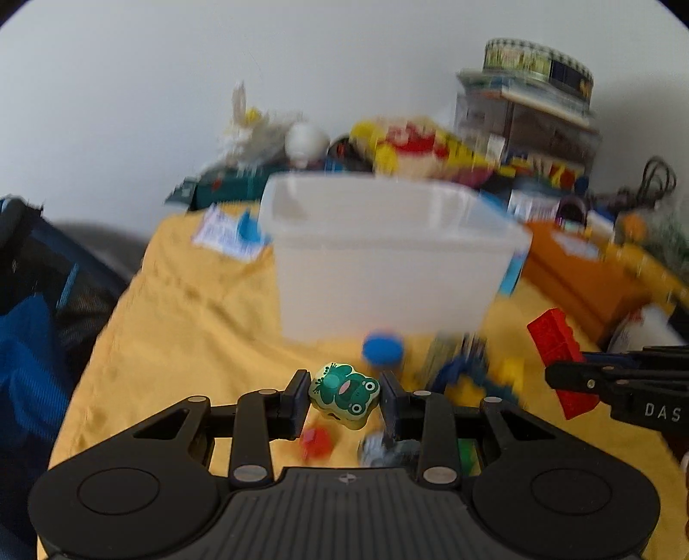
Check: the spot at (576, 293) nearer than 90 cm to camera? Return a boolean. true
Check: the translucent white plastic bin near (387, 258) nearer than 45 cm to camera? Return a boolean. true
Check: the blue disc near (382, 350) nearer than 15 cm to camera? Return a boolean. false
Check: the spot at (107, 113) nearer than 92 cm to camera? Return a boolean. true
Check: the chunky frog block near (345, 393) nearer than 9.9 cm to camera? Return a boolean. false
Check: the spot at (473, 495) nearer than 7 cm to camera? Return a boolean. true
